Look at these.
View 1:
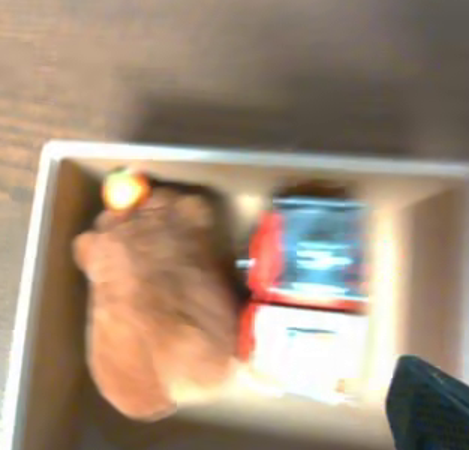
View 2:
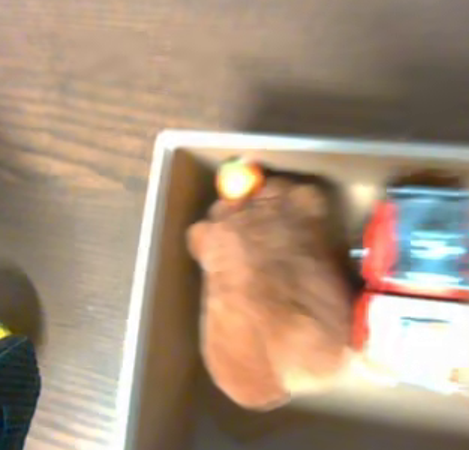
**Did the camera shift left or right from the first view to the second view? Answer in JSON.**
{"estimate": "left"}

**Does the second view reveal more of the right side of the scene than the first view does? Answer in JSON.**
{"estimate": "no"}

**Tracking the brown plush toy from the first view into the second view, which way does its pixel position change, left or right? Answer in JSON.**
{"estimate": "right"}

